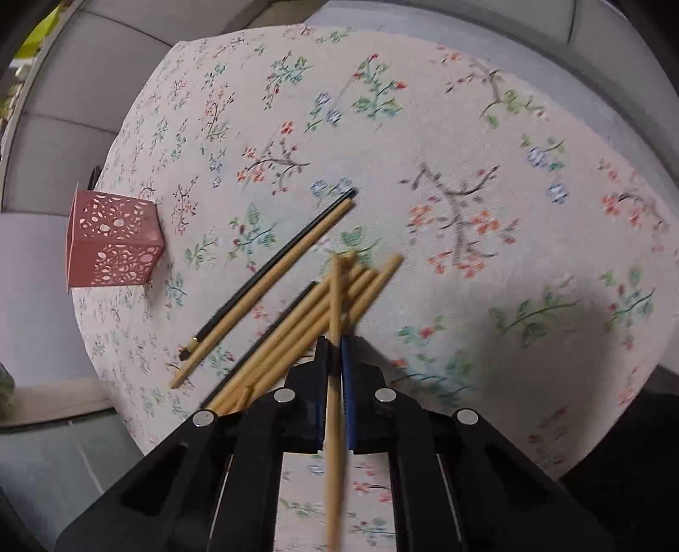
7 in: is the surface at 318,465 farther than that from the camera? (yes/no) no
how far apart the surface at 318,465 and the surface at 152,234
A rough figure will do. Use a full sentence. Between the surface at 318,465 and the surface at 152,234, the distance is 9 in.
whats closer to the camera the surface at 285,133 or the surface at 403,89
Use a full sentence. Of the two, the surface at 285,133 and the surface at 403,89, the one nearest the camera is the surface at 403,89.
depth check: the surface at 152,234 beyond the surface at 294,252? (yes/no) yes
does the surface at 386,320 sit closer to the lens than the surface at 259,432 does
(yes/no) no
